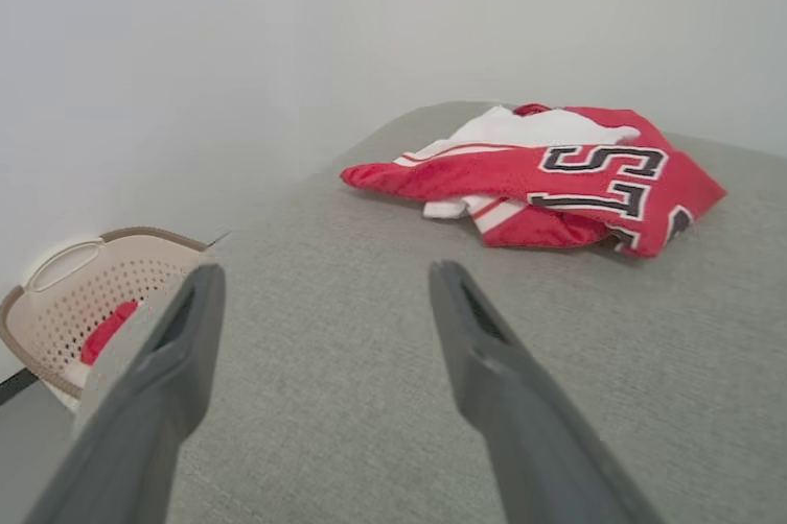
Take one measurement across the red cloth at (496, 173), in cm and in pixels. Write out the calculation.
Actual size ≈ 23.8 cm
Edges: (368, 164), (723, 189)
Size in the image = √((723 − 368)² + (189 − 164)²) = 356 px
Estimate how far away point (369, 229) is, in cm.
36.7
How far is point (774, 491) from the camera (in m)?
0.197
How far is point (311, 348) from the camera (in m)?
0.282
